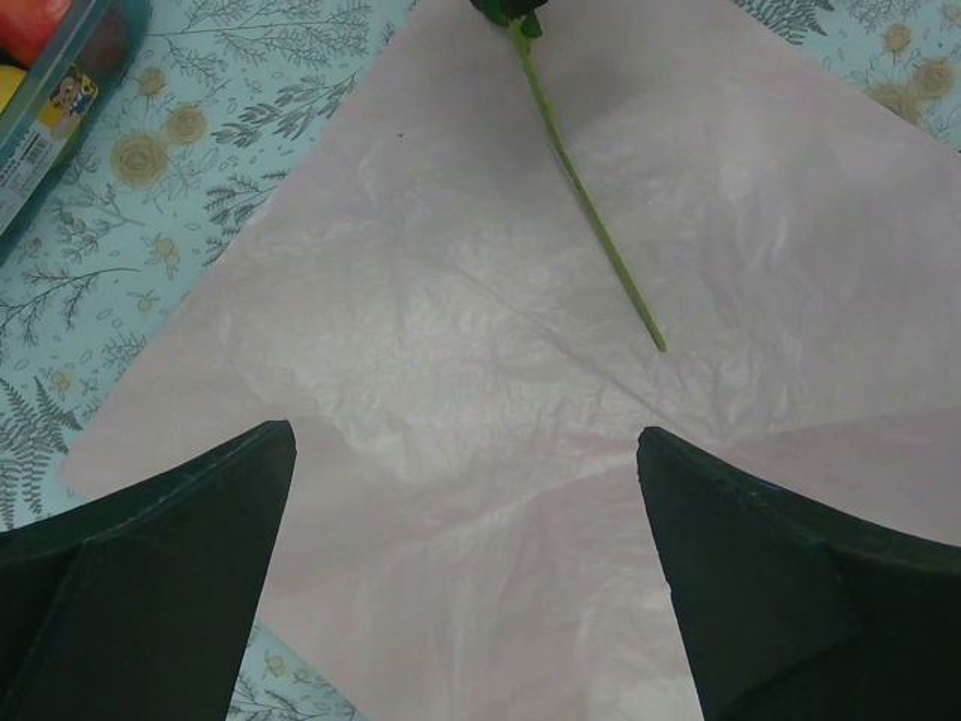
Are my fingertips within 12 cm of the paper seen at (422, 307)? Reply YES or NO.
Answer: NO
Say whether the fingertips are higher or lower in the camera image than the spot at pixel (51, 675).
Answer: higher
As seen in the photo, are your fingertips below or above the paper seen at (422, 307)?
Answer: below
